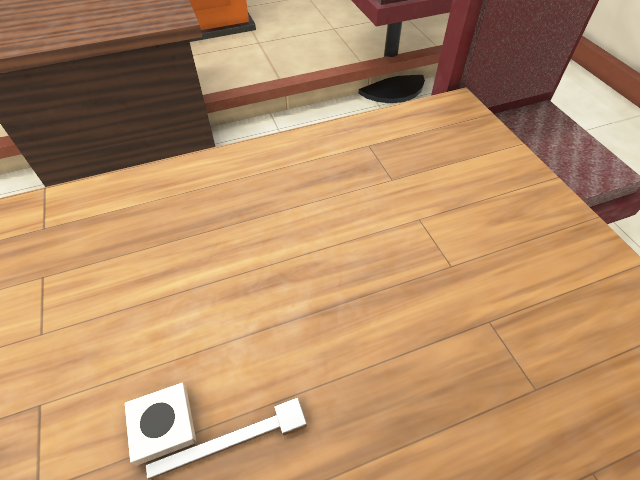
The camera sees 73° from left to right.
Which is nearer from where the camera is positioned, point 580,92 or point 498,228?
point 498,228

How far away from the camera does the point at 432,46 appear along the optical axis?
2.621 m

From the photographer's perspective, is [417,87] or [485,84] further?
[417,87]

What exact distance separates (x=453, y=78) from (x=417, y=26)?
1820mm

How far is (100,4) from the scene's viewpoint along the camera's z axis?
1.765m

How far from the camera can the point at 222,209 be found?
947mm

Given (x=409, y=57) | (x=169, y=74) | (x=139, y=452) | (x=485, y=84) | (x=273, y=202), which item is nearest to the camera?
(x=139, y=452)

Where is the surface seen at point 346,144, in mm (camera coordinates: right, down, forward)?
(66, -240, 1080)

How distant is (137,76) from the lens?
177.0cm

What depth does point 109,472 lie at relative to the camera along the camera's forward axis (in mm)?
630

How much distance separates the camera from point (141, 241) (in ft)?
2.930

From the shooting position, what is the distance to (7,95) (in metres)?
1.649

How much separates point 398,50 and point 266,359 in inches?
93.02

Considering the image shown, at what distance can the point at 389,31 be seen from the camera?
233.3cm

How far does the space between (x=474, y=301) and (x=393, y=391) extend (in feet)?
0.777

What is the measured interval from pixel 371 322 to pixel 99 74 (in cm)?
157.0

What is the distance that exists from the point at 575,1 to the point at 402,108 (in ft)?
1.756

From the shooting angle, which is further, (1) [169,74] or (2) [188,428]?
(1) [169,74]

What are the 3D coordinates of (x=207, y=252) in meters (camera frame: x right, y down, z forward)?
(-0.229, 0.025, 0.875)

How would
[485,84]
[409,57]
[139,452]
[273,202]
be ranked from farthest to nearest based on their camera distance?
[409,57] → [485,84] → [273,202] → [139,452]

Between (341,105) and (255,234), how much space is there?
1.745 meters

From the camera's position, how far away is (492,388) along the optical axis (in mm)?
703

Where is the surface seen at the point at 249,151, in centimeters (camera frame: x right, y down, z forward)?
(-17.4, -21.9, 106.5)
